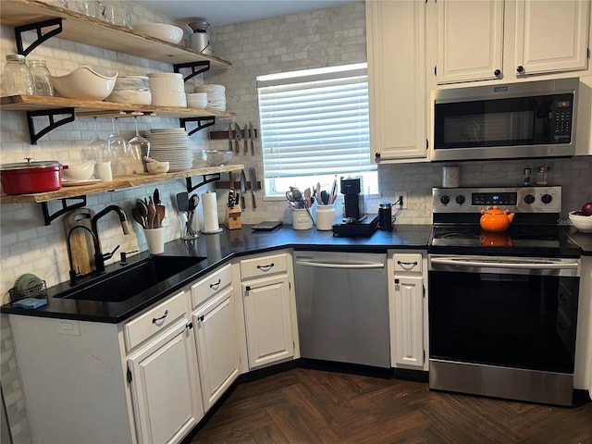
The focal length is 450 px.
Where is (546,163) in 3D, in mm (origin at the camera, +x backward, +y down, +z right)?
(-2959, -383, 1631)

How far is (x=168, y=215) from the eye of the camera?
3.22m

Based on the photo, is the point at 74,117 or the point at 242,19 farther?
the point at 242,19

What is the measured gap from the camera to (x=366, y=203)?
11.2 ft

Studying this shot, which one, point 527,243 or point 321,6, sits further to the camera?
point 321,6

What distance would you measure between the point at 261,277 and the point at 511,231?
1.62 metres

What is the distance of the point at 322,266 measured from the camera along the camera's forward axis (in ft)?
9.51

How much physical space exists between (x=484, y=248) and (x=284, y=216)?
1.62m

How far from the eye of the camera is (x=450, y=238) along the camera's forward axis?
9.12 ft

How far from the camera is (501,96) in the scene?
2.63 m

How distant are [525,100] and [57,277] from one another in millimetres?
2731

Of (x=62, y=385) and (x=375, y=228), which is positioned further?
(x=375, y=228)

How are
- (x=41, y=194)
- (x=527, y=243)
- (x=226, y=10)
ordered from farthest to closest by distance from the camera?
(x=226, y=10) > (x=527, y=243) > (x=41, y=194)

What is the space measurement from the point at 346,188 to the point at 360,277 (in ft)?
2.07

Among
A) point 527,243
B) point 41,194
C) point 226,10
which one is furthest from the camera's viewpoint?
point 226,10

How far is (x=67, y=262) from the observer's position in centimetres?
238

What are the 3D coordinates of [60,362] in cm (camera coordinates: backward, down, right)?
(-200, 62, -104)

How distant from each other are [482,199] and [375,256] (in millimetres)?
875

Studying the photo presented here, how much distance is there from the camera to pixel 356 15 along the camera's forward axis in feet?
10.5

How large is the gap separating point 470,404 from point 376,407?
539 millimetres

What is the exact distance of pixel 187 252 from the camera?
2.88 m

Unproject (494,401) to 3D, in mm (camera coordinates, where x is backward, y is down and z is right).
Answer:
(-2646, 1049, 1157)

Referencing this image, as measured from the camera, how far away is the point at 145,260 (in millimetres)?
2746
